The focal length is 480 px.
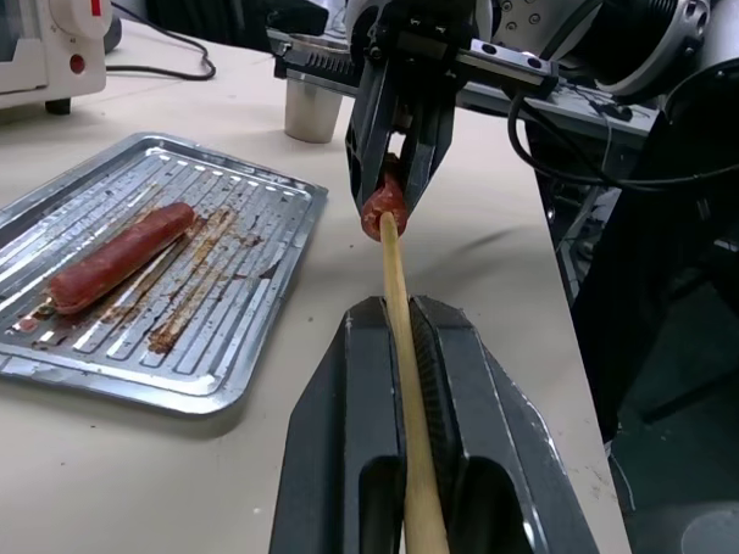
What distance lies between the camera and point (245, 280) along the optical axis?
233 millimetres

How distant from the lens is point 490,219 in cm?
38.2

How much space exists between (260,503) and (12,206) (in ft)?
0.645

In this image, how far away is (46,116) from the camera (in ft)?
1.205

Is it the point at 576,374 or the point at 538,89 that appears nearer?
the point at 538,89

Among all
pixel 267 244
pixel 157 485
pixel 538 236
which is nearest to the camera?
pixel 157 485

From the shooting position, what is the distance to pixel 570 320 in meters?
0.278

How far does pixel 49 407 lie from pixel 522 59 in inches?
8.42

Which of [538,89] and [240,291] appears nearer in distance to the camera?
[538,89]

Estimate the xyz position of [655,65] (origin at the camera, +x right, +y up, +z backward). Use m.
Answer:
(0.158, 0.118, -0.267)

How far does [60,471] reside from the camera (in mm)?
139

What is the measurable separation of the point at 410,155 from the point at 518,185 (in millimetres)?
304

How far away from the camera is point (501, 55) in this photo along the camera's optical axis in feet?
0.630

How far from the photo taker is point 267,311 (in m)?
0.212

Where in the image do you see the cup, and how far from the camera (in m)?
(314, 107), 0.429 m

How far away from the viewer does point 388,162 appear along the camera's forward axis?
0.200 meters

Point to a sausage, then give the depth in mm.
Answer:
(383, 208), 171 mm

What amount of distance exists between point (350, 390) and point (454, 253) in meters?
0.260

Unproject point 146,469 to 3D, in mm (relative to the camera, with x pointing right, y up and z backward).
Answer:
(-69, -60, -146)
